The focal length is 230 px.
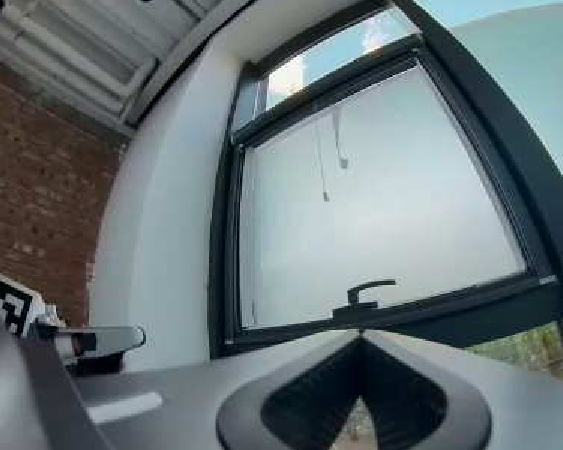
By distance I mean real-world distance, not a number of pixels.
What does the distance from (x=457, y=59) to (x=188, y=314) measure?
1.030 metres

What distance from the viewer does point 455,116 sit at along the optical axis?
0.410m

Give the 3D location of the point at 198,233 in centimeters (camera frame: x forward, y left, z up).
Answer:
(78.8, 27.6, -2.8)

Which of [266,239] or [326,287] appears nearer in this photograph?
[326,287]

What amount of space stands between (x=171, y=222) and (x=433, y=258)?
2.415 ft

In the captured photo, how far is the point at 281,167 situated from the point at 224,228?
0.300 m

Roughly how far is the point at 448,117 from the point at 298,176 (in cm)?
51.4

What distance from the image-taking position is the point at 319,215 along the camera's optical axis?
2.195 feet

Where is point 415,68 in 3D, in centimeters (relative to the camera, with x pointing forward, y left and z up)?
(58.2, -41.5, 55.0)

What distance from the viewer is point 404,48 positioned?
0.531 meters

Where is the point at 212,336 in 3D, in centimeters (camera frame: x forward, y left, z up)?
(66.9, 21.8, -32.5)

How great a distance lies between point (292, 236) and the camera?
71.7 cm

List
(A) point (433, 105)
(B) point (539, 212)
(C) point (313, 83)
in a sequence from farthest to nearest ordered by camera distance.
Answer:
(C) point (313, 83) → (A) point (433, 105) → (B) point (539, 212)

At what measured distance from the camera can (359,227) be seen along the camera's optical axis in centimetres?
56.7

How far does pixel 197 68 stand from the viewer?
3.169 ft

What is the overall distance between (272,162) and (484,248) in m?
0.777

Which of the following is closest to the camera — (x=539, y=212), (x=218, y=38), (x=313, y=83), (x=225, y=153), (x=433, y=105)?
(x=539, y=212)

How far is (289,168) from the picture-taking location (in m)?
0.823

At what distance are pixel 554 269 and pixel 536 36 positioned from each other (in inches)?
31.96

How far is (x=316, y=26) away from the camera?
1.044 metres

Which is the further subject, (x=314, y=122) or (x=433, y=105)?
(x=314, y=122)

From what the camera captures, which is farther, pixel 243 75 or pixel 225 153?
pixel 243 75

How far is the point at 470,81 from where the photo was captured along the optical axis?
1.147 feet
